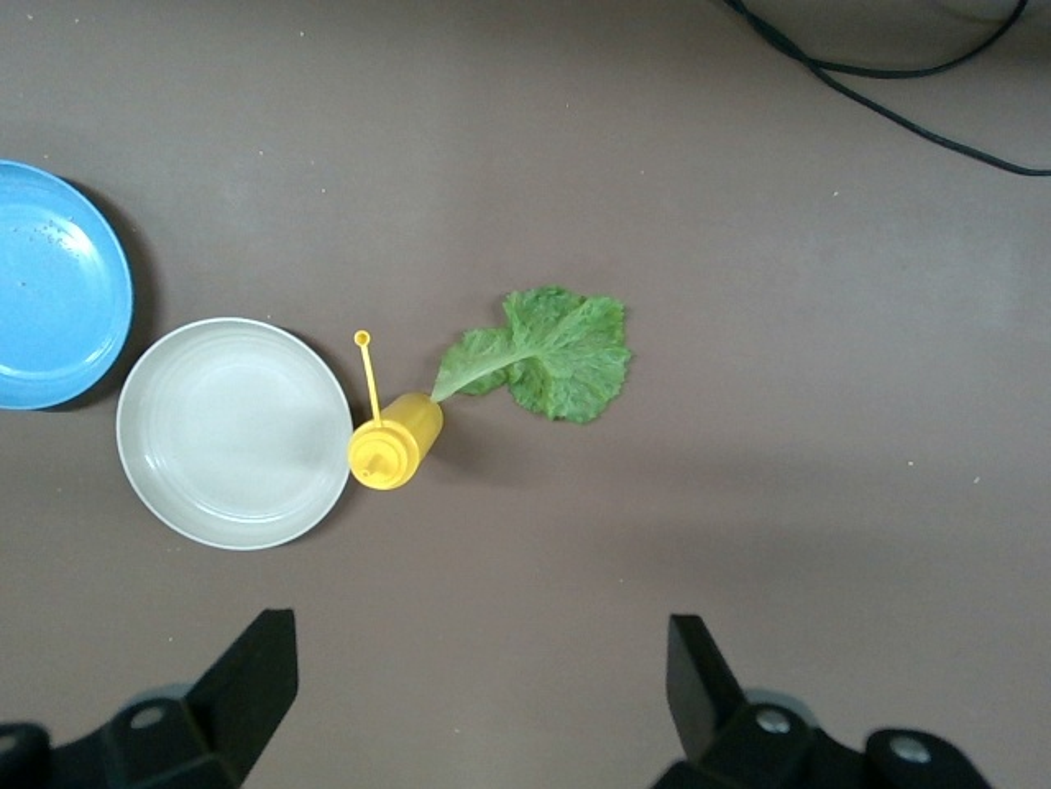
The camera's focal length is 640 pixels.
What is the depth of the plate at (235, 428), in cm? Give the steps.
Real size ≈ 19.8 cm
Edge pixels: (221, 546), (245, 318)
Size in the image = √((245 - 221)² + (546 - 318)²) = 229 px
Depth = focal length · real size / size in the image = 640 · 19.8 / 229 = 55.3 cm
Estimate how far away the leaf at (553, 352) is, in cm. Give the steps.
Real size ≈ 14.2 cm
Edge pixels: (460, 339), (626, 363)
Size in the image = √((626 - 460)² + (363 - 339)²) = 168 px
Depth = focal length · real size / size in the image = 640 · 14.2 / 168 = 54.1 cm
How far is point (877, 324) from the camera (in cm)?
55.5
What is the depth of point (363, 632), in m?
0.586
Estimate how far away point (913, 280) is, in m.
0.550
